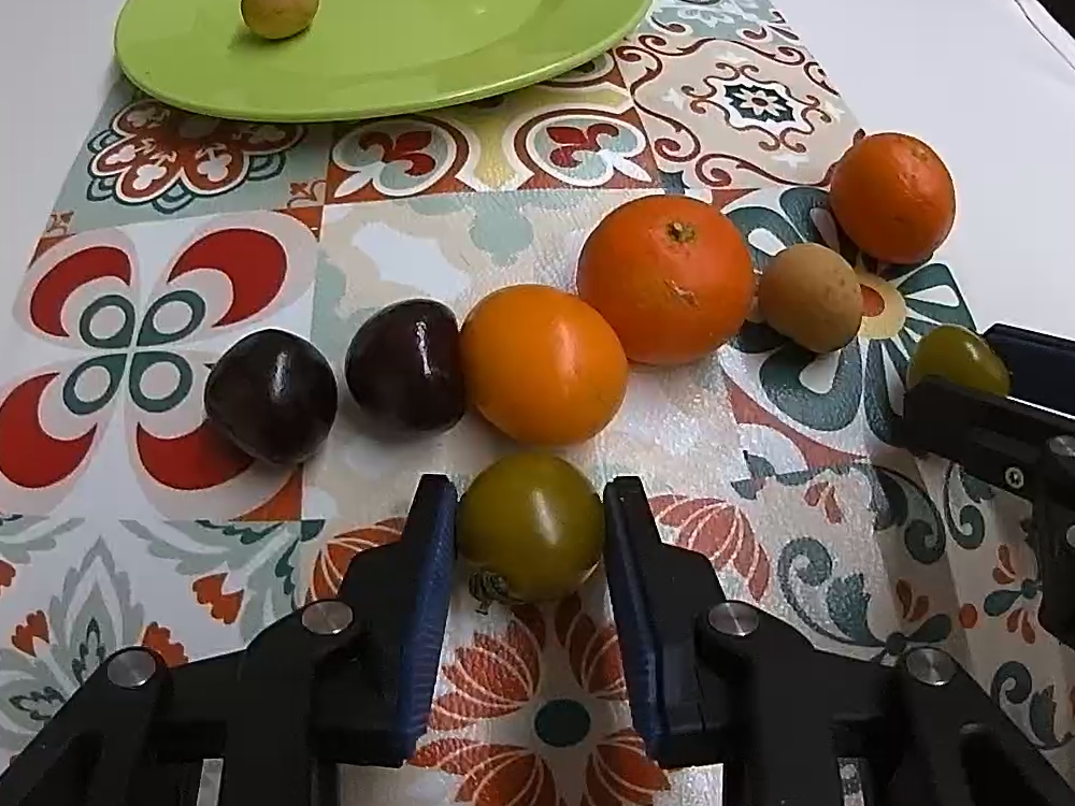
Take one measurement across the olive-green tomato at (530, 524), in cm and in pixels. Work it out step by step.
Real span ≈ 2.7 cm
Edges: (530, 452), (530, 601)
Span in the image = 601 - 452 = 149 px
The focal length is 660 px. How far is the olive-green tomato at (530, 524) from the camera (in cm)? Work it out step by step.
Distance = focal length * real span / span in the image = 660 * 2.7 / 149 = 12.0 cm
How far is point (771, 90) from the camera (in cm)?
22.8
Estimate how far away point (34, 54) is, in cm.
23.4
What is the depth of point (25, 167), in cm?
18.8
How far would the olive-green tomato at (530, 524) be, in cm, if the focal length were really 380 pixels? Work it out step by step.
Distance = focal length * real span / span in the image = 380 * 2.7 / 149 = 6.9 cm
